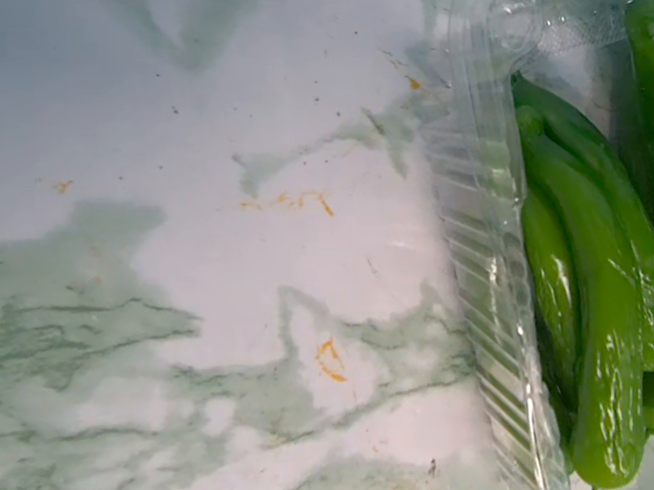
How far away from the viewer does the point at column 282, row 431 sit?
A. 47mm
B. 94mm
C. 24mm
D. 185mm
D.
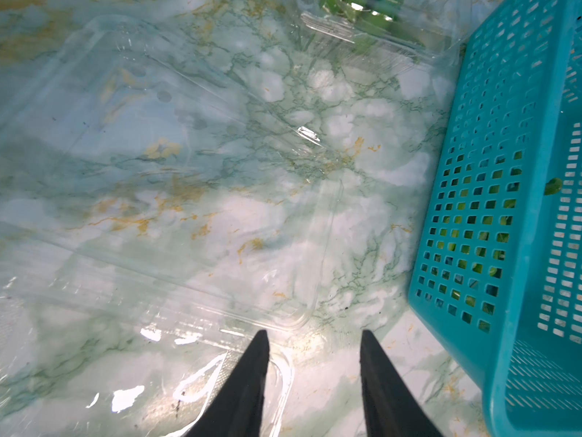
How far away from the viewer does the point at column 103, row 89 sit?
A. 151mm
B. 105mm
A.
